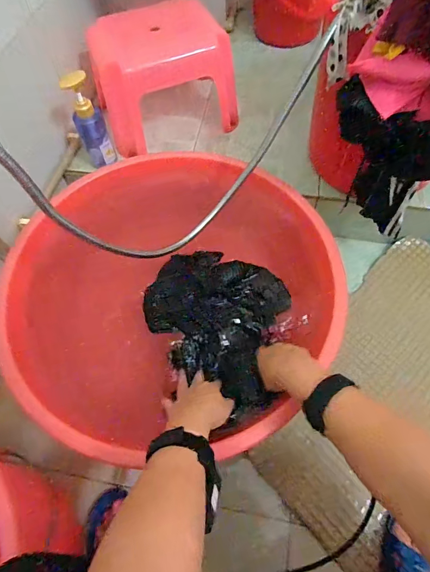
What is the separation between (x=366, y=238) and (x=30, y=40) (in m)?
0.818

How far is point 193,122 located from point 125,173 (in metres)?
0.270

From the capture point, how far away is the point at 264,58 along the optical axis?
977 millimetres

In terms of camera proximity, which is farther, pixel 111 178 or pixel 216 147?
pixel 216 147

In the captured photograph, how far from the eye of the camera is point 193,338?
62.0 cm

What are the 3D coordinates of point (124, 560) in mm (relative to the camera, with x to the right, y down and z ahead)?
(-62, 189, 260)

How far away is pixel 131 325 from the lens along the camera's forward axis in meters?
0.620

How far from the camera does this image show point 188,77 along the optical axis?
742mm

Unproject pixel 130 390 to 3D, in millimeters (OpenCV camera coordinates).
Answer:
(-131, 162, 574)

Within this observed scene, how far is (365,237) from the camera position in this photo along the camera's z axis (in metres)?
0.837

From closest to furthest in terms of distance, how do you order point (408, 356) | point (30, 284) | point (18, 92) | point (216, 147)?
point (30, 284) < point (18, 92) < point (408, 356) < point (216, 147)

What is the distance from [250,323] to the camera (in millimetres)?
635

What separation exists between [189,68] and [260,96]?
24.3cm

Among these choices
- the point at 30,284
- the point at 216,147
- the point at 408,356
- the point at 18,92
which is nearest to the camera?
the point at 30,284

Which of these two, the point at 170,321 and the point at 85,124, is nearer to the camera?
the point at 170,321

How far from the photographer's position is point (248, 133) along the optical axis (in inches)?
34.42

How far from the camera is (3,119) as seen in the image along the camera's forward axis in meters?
0.656

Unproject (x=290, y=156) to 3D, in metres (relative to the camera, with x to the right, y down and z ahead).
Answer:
(0.171, -0.295, 0.811)

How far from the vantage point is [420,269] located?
82.4cm

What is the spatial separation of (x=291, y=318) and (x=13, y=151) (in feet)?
2.015

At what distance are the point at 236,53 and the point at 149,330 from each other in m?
0.887

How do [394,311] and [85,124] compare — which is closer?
[85,124]

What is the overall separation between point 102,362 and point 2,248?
0.296m
